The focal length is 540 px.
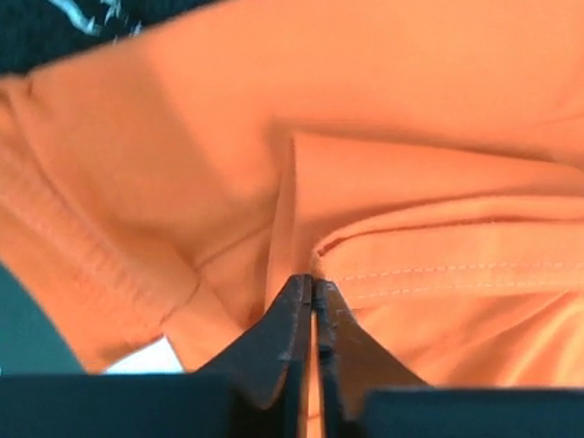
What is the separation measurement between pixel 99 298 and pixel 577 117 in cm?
17.6

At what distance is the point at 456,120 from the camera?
0.589 feet

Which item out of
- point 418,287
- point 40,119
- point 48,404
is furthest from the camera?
point 418,287

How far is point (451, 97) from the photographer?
6.95 inches

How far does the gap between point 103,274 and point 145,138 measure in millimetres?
43

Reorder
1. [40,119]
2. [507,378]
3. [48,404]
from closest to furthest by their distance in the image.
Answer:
[48,404]
[40,119]
[507,378]

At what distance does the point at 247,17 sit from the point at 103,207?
0.231 ft

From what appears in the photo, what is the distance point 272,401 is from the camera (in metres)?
0.063

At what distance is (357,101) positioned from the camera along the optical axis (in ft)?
0.566

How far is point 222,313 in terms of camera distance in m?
0.181

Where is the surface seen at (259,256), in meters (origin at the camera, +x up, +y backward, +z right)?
(-0.013, -0.183, -0.011)

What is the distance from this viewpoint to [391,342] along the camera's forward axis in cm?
19.3

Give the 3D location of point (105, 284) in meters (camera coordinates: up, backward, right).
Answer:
(-0.020, -0.167, -0.057)

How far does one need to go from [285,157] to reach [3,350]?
0.381 ft

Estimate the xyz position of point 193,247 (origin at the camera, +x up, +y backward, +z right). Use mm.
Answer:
(-9, -176, -32)

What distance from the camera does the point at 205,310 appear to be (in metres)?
0.178

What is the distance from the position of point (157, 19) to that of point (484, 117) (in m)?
0.110

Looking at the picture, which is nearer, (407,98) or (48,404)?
(48,404)

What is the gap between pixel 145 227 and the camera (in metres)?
0.168

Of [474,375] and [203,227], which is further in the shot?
[474,375]

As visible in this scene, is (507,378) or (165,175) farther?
(507,378)

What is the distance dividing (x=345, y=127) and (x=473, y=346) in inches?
3.78

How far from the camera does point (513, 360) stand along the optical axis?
0.197 meters
